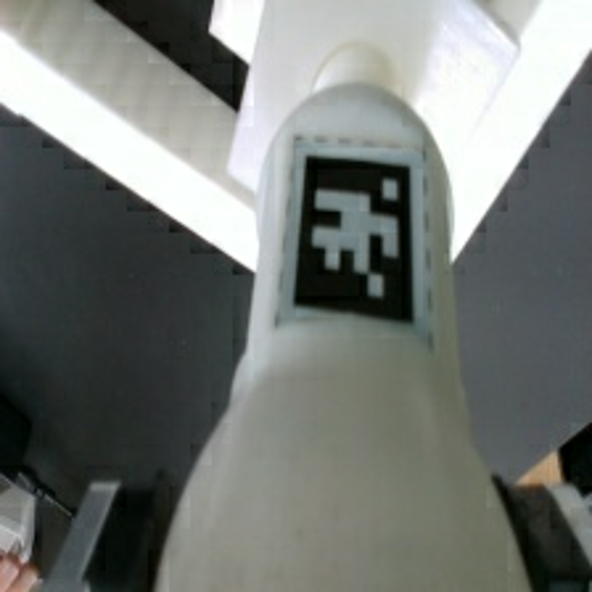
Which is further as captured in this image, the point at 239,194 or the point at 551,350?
the point at 551,350

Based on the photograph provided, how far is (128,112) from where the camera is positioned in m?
0.163

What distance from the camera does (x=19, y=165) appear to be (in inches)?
8.61

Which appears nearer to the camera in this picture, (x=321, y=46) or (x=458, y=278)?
(x=321, y=46)

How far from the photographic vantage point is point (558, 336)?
9.12 inches

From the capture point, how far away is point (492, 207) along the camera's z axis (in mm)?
197

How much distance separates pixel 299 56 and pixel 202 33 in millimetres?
82

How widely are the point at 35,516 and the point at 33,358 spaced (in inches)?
7.37

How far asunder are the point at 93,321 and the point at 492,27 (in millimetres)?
254

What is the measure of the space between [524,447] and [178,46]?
25.8 cm

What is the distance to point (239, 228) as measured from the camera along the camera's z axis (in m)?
0.178

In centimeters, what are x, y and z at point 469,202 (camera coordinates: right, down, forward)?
(6.4, -1.9, 15.9)

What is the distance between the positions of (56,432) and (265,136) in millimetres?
310

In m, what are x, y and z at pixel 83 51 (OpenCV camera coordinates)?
(-0.084, -0.052, 0.163)

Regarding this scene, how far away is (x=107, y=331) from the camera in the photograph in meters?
0.276

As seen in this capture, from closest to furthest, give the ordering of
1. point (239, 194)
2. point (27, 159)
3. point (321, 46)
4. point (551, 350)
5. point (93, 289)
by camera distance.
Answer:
point (321, 46), point (239, 194), point (27, 159), point (551, 350), point (93, 289)

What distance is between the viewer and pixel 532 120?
14.1 centimetres

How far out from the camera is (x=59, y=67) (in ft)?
0.510

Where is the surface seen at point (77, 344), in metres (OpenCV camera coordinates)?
(-0.152, 0.021, 0.287)

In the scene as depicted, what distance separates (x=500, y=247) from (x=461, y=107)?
11.3 centimetres

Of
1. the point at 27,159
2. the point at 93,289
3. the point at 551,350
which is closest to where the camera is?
the point at 27,159

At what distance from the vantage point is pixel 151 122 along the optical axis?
0.545 ft
